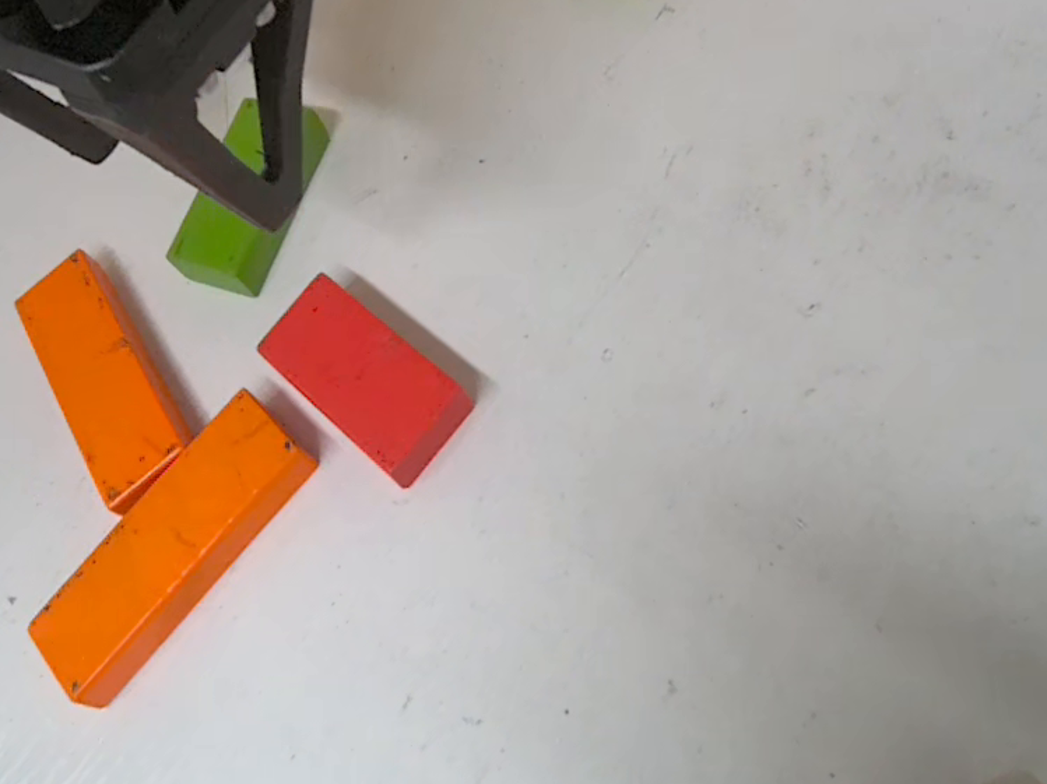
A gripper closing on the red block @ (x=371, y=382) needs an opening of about 1 inch.
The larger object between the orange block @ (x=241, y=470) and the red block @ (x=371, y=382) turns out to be the orange block.
